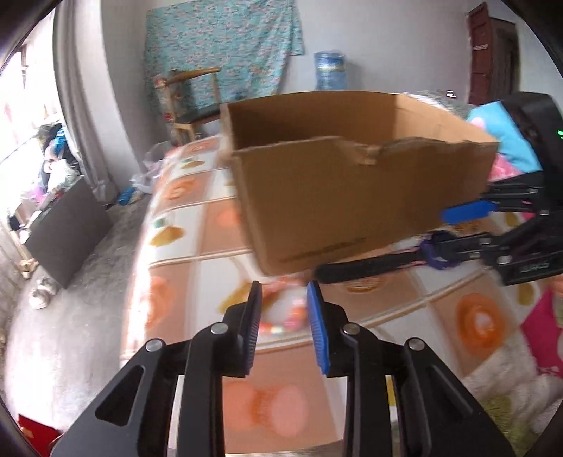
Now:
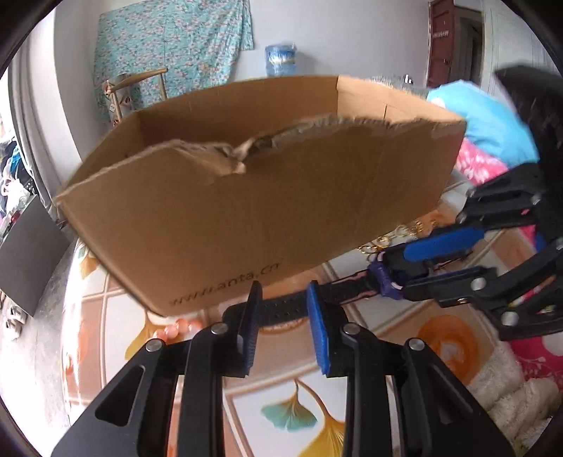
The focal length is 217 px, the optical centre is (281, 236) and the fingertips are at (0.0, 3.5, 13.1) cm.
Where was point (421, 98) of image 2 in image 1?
[464, 118]
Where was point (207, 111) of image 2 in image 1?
[290, 112]
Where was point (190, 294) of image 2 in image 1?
[297, 256]
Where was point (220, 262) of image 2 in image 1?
[327, 231]
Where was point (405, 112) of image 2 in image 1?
[454, 132]
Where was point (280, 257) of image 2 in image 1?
[367, 233]
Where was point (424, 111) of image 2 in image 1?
[469, 133]
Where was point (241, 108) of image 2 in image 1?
[318, 114]
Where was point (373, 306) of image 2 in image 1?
[424, 273]
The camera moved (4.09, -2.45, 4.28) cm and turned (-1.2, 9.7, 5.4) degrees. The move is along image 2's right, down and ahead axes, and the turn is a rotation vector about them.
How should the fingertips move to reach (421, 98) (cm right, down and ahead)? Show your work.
In image 1: (464, 118)
Lens distortion: too large to triangulate
Depth: about 15.3 cm
Right of the camera: about 14.3 cm
Down from the camera: about -14.2 cm
From the fingertips = (right, down, depth) - fingertips = (14.3, -14.2, 15.3) - (0.0, 3.5, 13.1) = (14.3, -17.7, 2.2) cm
Is that point where the fingertips would close? no
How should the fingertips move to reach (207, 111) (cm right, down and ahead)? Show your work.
In image 1: (290, 112)
Lens distortion: too large to triangulate
Depth: about 25.3 cm
Right of the camera: about -10.4 cm
Down from the camera: about -17.5 cm
From the fingertips = (right, down, depth) - fingertips = (-10.4, -17.5, 25.3) - (0.0, 3.5, 13.1) = (-10.4, -21.0, 12.2) cm
Is that point where the fingertips would close? no
